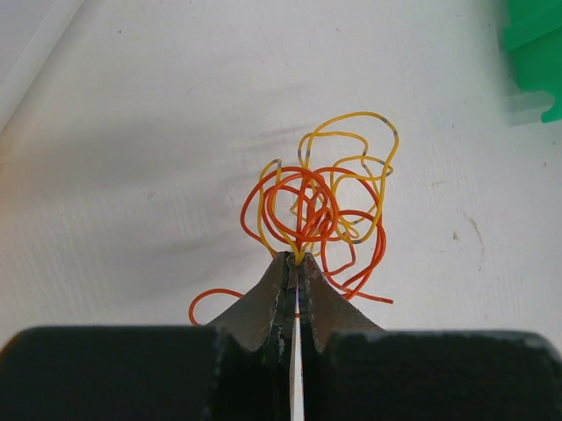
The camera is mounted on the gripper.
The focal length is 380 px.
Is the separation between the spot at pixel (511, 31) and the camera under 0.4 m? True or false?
True.
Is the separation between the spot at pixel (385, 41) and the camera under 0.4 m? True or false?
True.
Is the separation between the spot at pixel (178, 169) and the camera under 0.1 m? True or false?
False.
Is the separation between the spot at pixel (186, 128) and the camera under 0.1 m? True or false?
False.
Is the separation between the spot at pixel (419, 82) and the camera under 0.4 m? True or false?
True.
